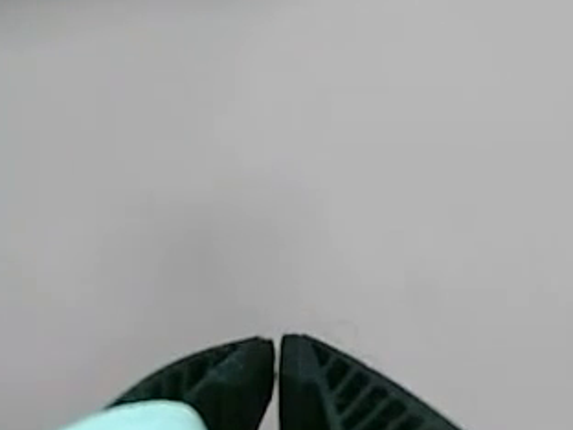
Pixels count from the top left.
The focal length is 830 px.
(1) Depth reading at the point at (489, 305)? (in centimetres) Round it.
Solution: About 25 cm.
(2) Depth estimate for the point at (258, 153), please. (in centimetres) Round it.
Solution: About 25 cm.
(3) Let me know the depth of the point at (147, 258). (in centimetres) Round it.
Solution: About 26 cm.
(4) Does the point at (469, 328) fall at a range of less than 10 cm from the camera? (Y/N)
Solution: N.
(5) the depth at the point at (228, 300)? (in centimetres) Round it.
Solution: About 25 cm.
(6) Give me the range from the camera to the point at (177, 280). (in centimetres) Round it.
Solution: About 25 cm.
